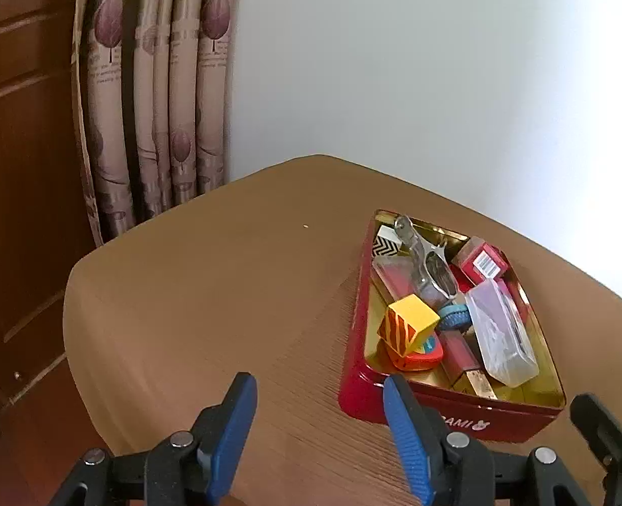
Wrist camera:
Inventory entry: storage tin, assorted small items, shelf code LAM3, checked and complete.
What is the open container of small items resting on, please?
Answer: It is resting on a table covered with a brown cloth.
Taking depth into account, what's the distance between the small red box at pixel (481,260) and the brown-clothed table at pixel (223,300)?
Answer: ~279mm
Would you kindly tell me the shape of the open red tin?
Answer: Rectangular with rounded corners
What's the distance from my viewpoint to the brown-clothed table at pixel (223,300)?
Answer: ~292mm
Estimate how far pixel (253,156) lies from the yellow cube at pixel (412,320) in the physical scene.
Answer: ~772mm
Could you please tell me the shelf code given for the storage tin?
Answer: The shelf code for the storage tin is LAM3.
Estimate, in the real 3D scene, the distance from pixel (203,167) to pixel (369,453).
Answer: ~872mm
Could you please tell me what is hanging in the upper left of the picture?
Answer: It is a patterned curtain with tulip-like flowers on it.
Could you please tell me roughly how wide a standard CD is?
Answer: About 12 centimetres
